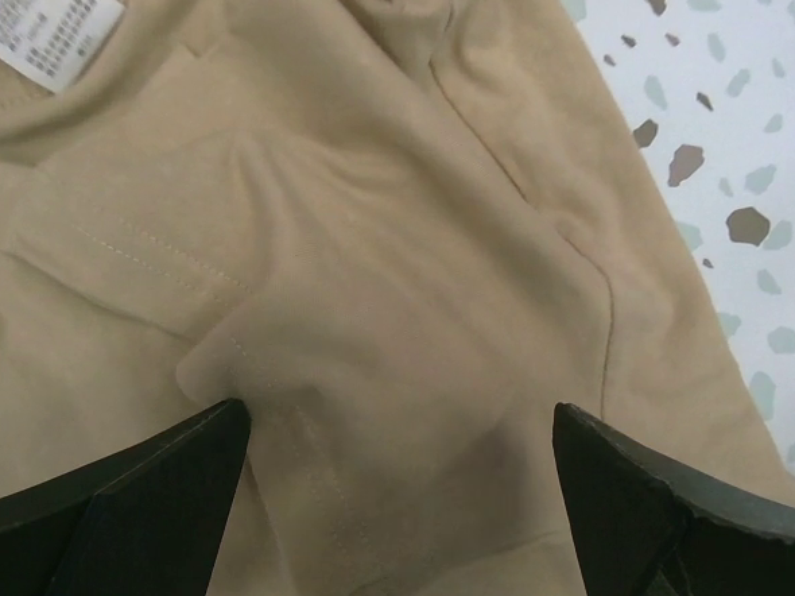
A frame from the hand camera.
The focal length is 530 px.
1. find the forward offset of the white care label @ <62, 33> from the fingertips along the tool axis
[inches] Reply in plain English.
The forward distance from the fingertips along the tool axis to the white care label @ <62, 33> is 3.2 inches.
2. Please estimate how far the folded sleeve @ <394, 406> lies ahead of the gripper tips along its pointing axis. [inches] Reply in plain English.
In the gripper's forward direction, the gap from the tips to the folded sleeve @ <394, 406> measures 0.4 inches.
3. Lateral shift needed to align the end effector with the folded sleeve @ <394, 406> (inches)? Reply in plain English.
The TCP must translate sideways to align with the folded sleeve @ <394, 406>, by 0.1 inches left.
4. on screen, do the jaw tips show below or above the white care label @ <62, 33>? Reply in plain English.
The jaw tips appear below the white care label @ <62, 33> in the image.
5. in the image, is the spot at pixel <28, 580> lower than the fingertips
Yes.
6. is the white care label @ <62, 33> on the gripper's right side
No.
